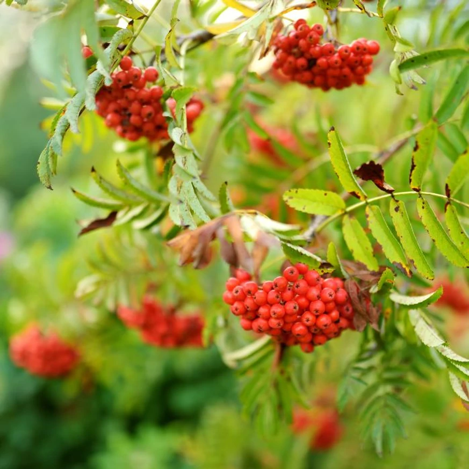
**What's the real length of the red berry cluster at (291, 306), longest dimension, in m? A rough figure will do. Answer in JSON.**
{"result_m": 0.07}

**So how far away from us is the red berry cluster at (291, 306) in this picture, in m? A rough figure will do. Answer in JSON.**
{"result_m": 0.46}

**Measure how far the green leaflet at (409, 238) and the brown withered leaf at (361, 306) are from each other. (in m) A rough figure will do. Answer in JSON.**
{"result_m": 0.05}

